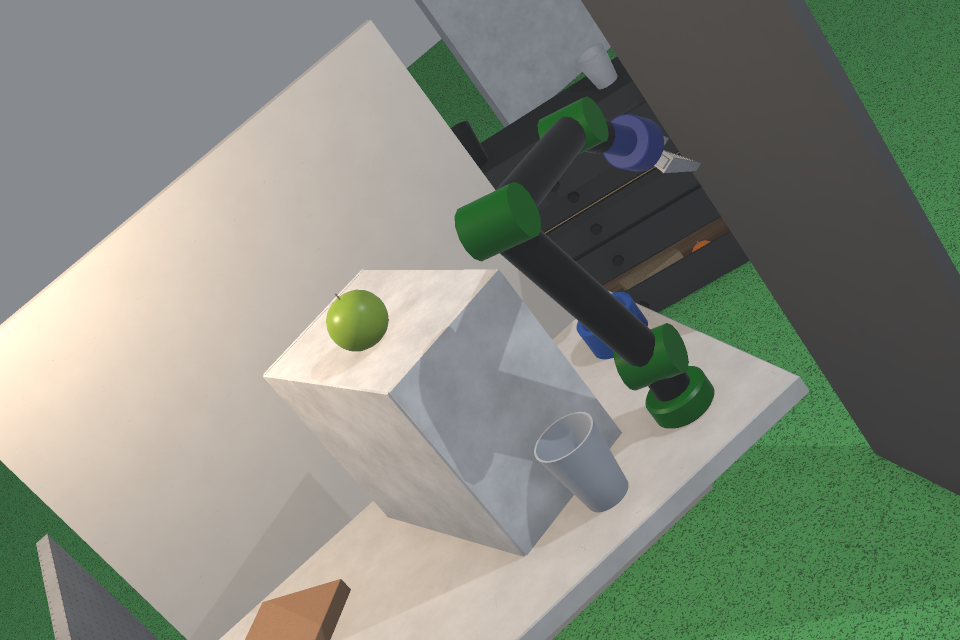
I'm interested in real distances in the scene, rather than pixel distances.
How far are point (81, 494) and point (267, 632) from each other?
457 mm

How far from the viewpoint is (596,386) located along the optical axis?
6.310 feet

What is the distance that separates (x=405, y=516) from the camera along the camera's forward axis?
6.323 feet

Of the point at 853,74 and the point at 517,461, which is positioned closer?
the point at 517,461

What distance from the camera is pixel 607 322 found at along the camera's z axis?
5.309 feet

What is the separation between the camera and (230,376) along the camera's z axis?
2.204 meters

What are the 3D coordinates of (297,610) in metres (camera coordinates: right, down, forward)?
(-0.255, 0.406, 1.891)

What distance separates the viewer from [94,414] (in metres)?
2.135

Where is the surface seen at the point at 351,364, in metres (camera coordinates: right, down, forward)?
(-0.163, 0.057, 1.720)

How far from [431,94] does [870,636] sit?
402.8cm

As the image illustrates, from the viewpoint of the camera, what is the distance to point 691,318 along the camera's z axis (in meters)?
3.137

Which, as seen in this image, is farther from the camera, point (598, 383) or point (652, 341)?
point (598, 383)

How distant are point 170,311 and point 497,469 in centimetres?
71.8

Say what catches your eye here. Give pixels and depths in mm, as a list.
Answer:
- cup [584, 464]: 1639 mm

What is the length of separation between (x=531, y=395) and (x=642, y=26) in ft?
1.853

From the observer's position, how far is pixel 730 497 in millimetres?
2562

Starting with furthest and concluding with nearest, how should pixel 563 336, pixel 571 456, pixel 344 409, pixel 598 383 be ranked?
1. pixel 563 336
2. pixel 598 383
3. pixel 344 409
4. pixel 571 456

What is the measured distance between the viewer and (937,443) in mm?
2131
